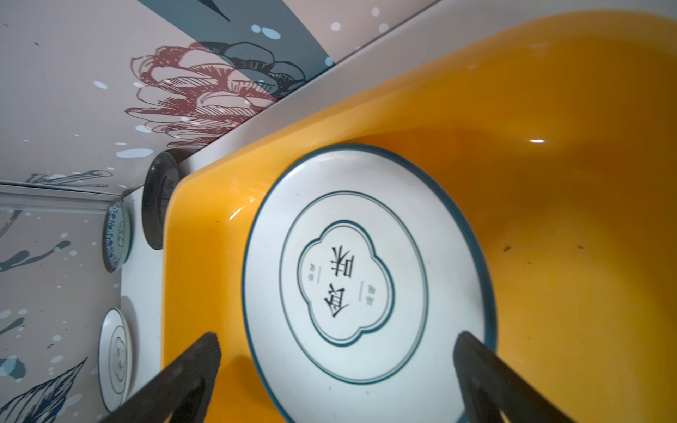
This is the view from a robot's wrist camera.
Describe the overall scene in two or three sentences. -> A wrist or gripper camera looks down into a glossy yellow-orange container holding a round plate, with two dark gripper fingers at the bottom edge. Outside the container, a few smaller round dishes sit on a white surface. The backdrop is decorated with flower and leaf-like drawings.
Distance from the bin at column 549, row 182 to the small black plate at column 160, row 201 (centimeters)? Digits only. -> 51.1
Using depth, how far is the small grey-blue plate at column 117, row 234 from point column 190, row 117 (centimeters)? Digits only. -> 41.0
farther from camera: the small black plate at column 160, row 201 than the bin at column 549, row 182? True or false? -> true
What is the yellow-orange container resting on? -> It is resting on a white surface.
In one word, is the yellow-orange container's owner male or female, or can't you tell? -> Unknown.
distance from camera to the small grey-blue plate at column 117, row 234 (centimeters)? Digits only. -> 53.6
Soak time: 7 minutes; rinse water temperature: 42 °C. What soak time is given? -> The soak time given is 7 minutes.
